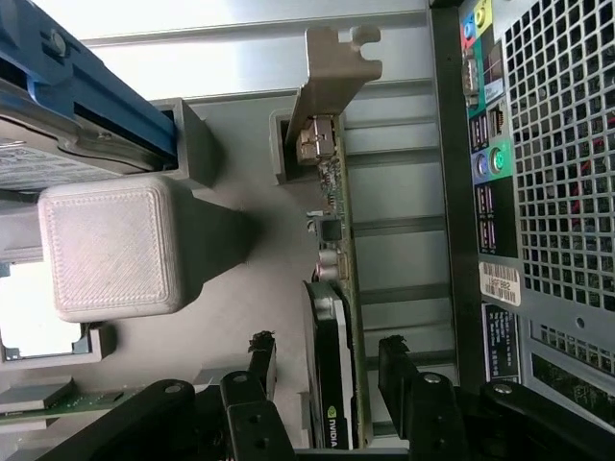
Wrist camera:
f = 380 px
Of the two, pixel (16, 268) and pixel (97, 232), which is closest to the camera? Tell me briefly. Out of pixel (16, 268) and pixel (97, 232), closest to the camera is pixel (97, 232).
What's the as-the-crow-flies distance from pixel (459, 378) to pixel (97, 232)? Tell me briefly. Pixel (459, 378) and pixel (97, 232) are 20.1 cm apart.
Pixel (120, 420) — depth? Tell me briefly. The range from the camera to pixel (120, 420) is 8.2 cm.
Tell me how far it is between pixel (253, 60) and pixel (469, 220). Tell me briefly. A string stretched from pixel (253, 60) to pixel (469, 220) would measure 15.1 cm.
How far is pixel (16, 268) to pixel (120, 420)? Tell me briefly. The distance from pixel (16, 268) to pixel (120, 420) is 16.4 cm.
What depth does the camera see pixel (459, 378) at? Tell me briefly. The distance between the lens and pixel (459, 378) is 20.8 cm.
